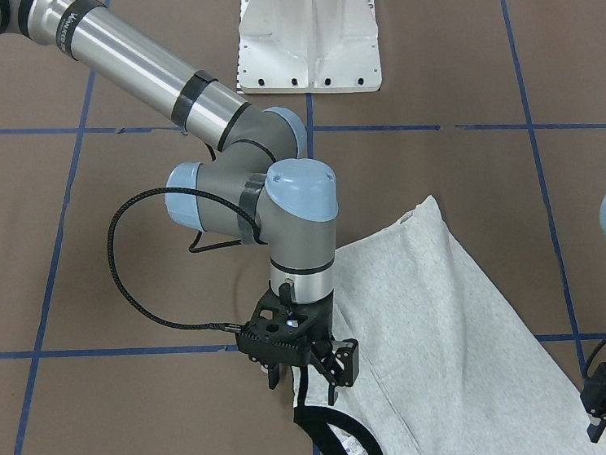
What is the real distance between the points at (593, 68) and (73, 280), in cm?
100.5
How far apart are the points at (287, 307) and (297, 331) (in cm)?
3.4
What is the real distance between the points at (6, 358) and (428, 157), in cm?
73.0
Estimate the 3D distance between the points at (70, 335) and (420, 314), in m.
0.517
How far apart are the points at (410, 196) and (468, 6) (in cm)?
47.6
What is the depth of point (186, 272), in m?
0.875
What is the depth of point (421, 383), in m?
0.807
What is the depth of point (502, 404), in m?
0.807
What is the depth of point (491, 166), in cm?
98.2
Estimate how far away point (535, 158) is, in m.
1.002
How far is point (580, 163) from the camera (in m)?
1.003
